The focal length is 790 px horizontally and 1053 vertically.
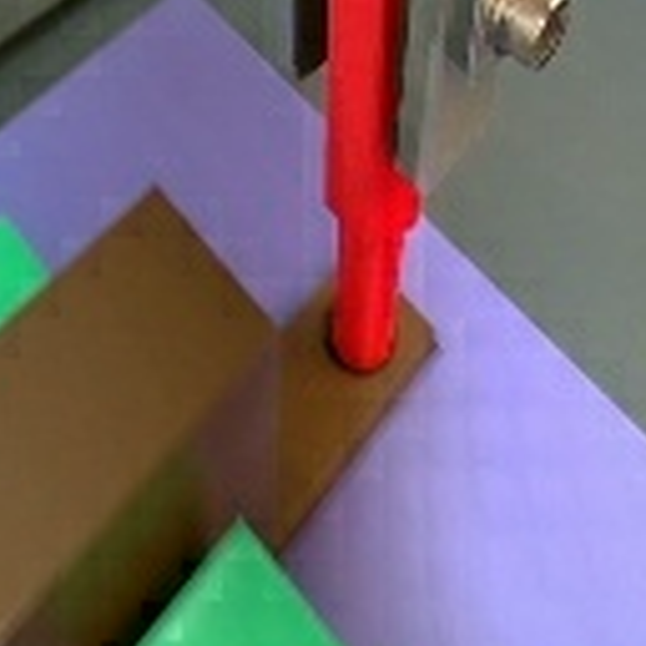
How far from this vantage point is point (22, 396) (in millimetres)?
115

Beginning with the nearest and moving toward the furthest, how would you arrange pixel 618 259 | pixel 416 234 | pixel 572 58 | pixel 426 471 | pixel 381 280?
pixel 381 280
pixel 426 471
pixel 416 234
pixel 618 259
pixel 572 58

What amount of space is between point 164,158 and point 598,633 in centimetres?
15.2

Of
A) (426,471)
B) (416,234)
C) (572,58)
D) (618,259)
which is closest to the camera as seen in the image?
(426,471)

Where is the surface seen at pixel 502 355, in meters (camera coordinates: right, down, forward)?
(0.049, 0.006, 0.216)

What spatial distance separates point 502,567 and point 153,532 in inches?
3.92

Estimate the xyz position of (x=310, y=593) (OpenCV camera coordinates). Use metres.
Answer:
(-0.003, 0.047, 0.187)

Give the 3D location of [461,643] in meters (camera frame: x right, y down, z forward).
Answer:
(0.032, 0.055, 0.184)

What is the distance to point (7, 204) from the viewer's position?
8.89 inches

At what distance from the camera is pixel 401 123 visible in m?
0.134

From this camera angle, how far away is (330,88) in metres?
0.149

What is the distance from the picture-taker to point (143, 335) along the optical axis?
121 millimetres

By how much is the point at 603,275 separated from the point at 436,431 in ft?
0.401

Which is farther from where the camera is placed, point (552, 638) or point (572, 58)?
point (572, 58)

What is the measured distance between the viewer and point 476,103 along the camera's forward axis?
0.143 m

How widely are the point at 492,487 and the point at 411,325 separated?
0.121 feet

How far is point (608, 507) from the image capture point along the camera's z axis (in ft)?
0.655

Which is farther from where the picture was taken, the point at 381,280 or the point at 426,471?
the point at 426,471

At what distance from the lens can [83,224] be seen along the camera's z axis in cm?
22.4

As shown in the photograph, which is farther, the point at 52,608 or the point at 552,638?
the point at 552,638

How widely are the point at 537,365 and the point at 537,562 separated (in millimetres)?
42

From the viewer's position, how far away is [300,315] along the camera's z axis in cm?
21.1

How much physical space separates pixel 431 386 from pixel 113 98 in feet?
0.391
